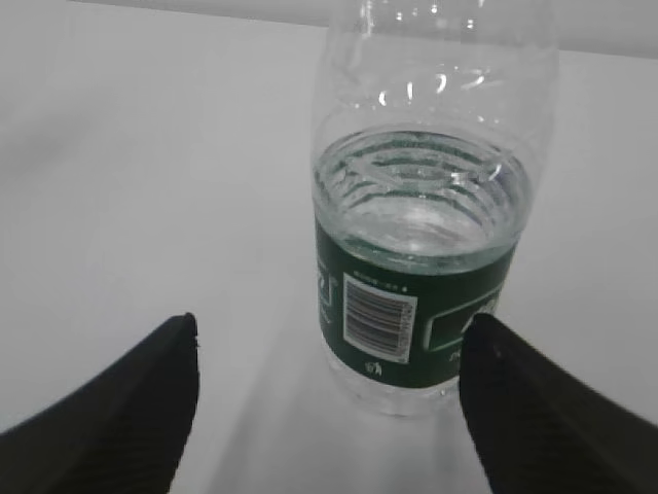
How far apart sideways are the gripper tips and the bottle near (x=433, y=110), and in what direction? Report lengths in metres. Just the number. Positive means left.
-0.076
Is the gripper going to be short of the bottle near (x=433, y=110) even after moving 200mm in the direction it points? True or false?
True.
